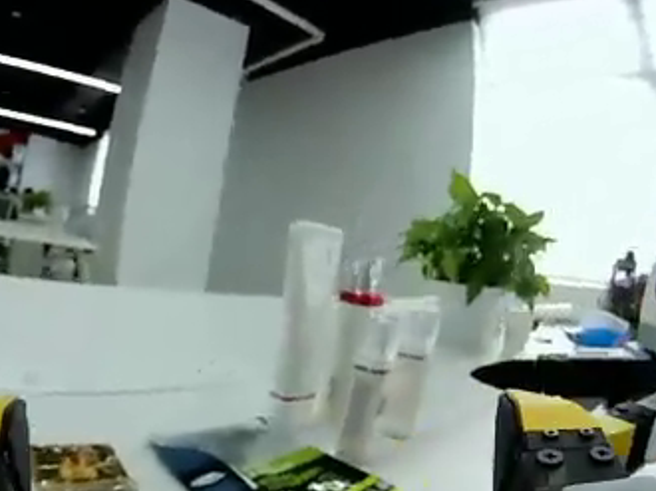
The camera is separated from the surface at column 561, row 74 by 6.8 feet.
When the surface at column 221, row 30 and the surface at column 499, row 350 are compared by distance to the camera, the closer is the surface at column 499, row 350.
A string stretched from the surface at column 390, row 340 to the surface at column 581, row 56 would measure 8.2 feet.
